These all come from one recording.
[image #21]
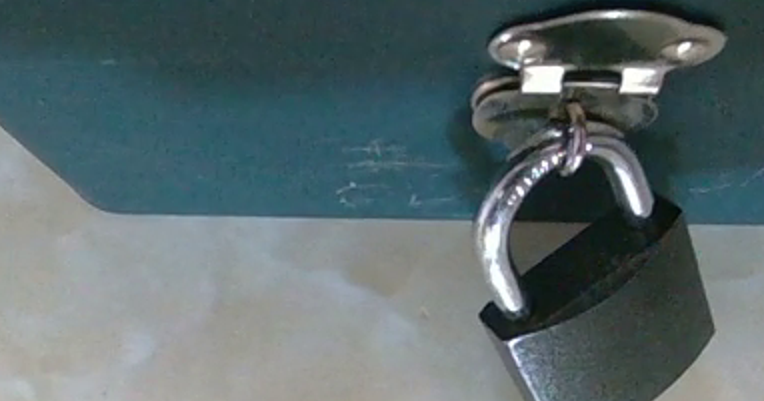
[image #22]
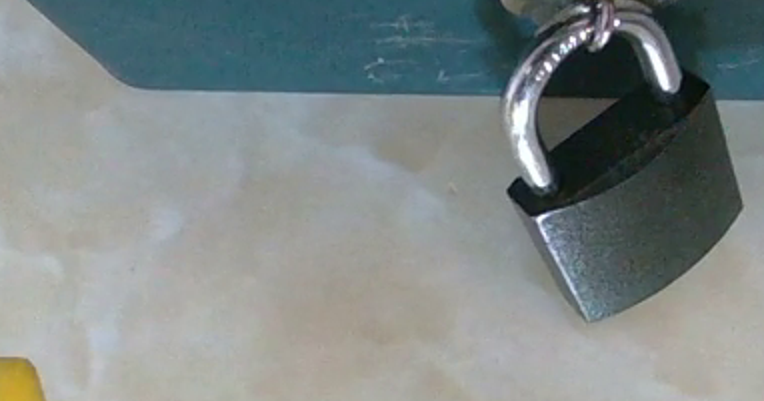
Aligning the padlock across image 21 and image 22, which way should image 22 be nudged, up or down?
Down
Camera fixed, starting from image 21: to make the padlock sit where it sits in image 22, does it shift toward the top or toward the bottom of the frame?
Toward the top
